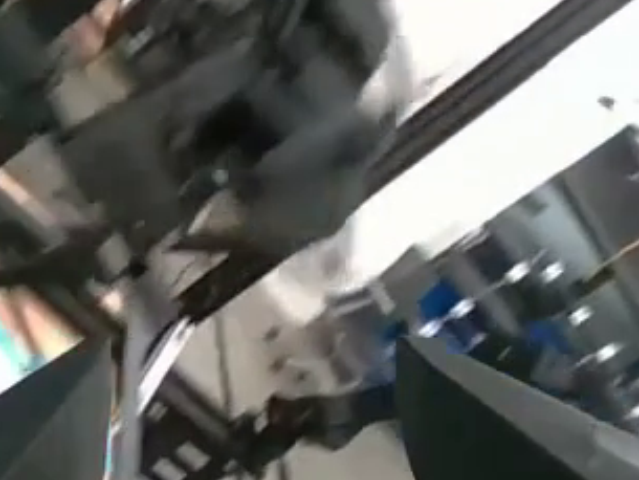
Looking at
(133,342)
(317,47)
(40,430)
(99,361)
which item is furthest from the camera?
(133,342)

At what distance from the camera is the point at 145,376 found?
0.722 m

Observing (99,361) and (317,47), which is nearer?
(99,361)

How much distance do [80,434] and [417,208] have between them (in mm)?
4406

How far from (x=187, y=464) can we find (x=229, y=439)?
65mm

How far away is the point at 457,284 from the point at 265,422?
13.033 feet

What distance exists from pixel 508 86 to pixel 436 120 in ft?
0.243

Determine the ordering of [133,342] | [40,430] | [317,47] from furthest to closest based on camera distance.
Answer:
[133,342]
[317,47]
[40,430]

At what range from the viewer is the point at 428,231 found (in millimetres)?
4481

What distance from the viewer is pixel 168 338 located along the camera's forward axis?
762 mm

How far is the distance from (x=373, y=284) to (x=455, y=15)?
1803 mm

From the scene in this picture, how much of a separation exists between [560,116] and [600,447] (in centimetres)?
458.9

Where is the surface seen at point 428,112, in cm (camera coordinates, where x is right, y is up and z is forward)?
(11.0, 13.3, 74.4)

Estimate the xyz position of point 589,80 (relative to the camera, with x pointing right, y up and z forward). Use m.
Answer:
(1.344, 0.807, 3.748)

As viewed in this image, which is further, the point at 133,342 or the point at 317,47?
the point at 133,342

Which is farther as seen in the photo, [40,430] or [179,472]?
[179,472]

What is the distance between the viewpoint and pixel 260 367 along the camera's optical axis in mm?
3667

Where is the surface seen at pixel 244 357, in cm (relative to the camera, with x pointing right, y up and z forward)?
(-40.6, -62.1, 357.3)

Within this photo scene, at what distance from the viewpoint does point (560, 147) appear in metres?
4.456

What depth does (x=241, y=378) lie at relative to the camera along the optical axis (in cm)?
336.8

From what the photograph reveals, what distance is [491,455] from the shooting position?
0.083m

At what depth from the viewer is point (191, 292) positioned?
77.4cm

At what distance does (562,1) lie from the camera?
2.366 feet
